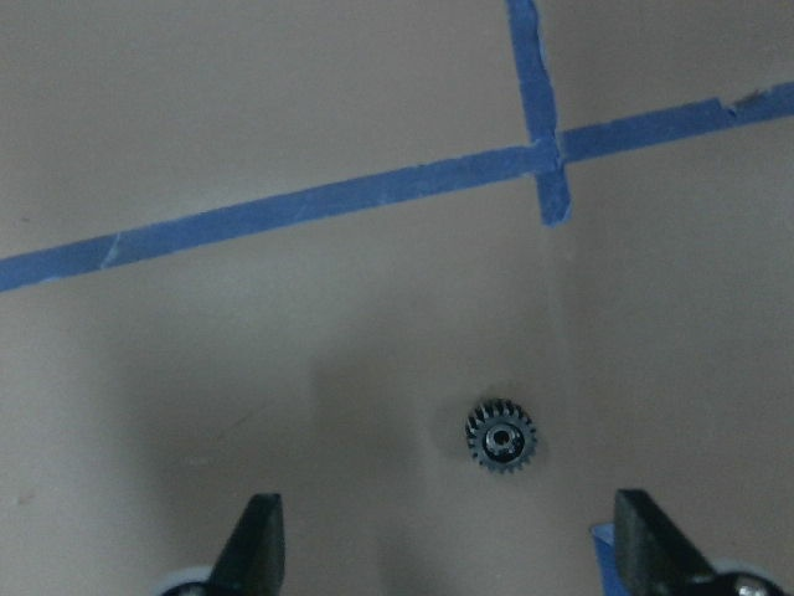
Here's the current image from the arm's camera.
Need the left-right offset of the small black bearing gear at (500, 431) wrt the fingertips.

2.0 centimetres to the right

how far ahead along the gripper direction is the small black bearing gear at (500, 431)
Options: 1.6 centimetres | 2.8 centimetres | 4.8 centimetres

2.8 centimetres

